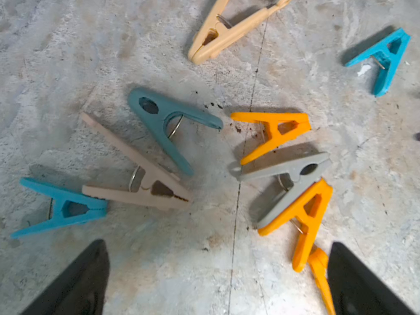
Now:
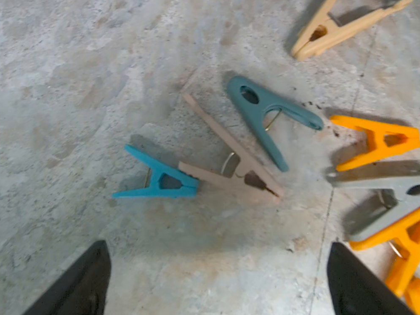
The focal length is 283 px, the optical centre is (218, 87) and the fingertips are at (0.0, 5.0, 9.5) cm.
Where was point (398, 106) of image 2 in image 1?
[290, 95]
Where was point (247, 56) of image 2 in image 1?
[147, 66]
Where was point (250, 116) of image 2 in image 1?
[151, 127]
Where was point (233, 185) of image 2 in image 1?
[141, 199]
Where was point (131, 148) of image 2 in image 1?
[28, 181]
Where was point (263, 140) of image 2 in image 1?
[166, 148]
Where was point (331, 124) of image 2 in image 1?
[233, 121]
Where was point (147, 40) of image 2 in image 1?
[38, 62]
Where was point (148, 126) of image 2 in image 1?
[48, 153]
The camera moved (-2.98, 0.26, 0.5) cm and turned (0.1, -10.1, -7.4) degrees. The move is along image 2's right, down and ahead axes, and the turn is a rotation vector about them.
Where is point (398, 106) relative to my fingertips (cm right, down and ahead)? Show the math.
In image 1: (290, 95)
Lens distortion: small
With the camera's turn undone = (290, 95) rotated by (-0.1, 10.1, 7.4) degrees = (344, 109)
Shift in x = 344 - 398 = -54 px
Pixels from centre = 344 - 218 = 126 px
Depth = (focal length · move right - pixels from centre · move ahead) / shift = (283 · (-2.98) - 126 · 0.5) / (-54) = (-843.34 - 63) / (-54) = -906.34 / (-54) = 16.8 cm
Right of the camera = (x - centre x) · depth / focal length = (398 - 218) · 16.8 / 283 = 10.7 cm
Down from the camera = (y - centre y) · depth / focal length = (106 - 87) · 16.8 / 283 = 1.1 cm
From the fingertips = (right, down, depth) - fingertips = (10.7, 1.1, 16.8) - (0.0, 5.0, 9.5) = (10.7, -3.9, 7.3) cm
Is that point where the fingertips would close? no
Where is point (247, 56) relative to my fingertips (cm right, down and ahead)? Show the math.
In image 1: (147, 66)
Lens distortion: small
With the camera's turn undone = (147, 66) rotated by (-0.1, 10.1, 7.4) degrees = (201, 61)
Shift in x = 201 - 247 = -46 px
Pixels from centre = 201 - 218 = -17 px
Depth = (focal length · move right - pixels from centre · move ahead) / shift = (283 · (-2.98) - (-17) · 0.5) / (-46) = (-843.34 - (-8.5)) / (-46) = -834.84 / (-46) = 18.1 cm
Right of the camera ≈ 1.9 cm
Down from the camera ≈ -1.8 cm
From the fingertips = (right, down, depth) - fingertips = (1.9, -1.8, 18.1) - (0.0, 5.0, 9.5) = (1.9, -6.8, 8.6) cm
Is that point where the fingertips would close? no
